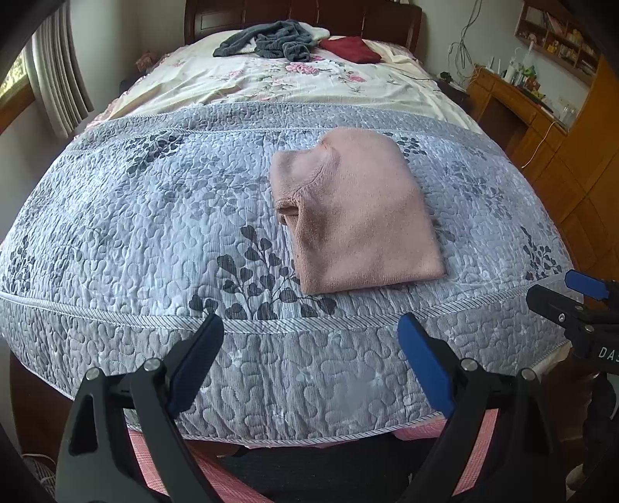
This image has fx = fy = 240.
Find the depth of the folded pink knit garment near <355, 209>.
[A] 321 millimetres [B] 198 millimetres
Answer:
[A]
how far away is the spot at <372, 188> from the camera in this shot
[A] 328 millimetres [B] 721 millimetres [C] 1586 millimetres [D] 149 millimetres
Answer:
[A]
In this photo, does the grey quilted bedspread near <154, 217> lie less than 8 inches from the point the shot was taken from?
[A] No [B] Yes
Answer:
[A]
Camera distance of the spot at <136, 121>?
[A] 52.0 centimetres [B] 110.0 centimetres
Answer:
[A]
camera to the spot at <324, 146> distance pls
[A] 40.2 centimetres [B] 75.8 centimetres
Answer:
[A]
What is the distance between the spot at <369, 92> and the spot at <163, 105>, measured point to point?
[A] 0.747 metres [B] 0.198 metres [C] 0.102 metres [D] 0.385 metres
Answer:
[A]
